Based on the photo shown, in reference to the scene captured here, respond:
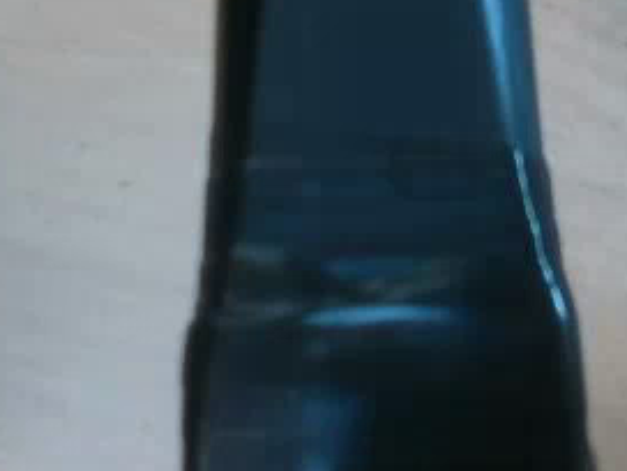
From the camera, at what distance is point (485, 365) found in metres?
0.087

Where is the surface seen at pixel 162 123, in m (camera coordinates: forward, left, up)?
(0.313, 0.033, 0.025)

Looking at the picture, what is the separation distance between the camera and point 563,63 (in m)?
0.316

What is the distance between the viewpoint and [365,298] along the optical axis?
8.8 cm

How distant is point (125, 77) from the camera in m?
0.316

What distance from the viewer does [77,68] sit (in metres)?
0.317

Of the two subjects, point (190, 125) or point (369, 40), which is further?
point (190, 125)

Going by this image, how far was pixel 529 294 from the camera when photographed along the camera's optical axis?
0.288 feet

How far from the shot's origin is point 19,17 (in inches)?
12.59

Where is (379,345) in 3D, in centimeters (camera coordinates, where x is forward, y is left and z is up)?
(8.7, -0.4, -0.7)

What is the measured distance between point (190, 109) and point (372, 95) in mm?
226

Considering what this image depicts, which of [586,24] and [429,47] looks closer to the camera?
[429,47]

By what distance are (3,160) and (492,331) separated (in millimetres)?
239

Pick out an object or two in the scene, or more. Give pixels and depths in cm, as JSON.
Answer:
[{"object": "handle", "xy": [374, 178], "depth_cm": 9.0}]

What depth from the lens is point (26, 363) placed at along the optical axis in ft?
0.983

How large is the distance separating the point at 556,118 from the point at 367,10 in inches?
8.88
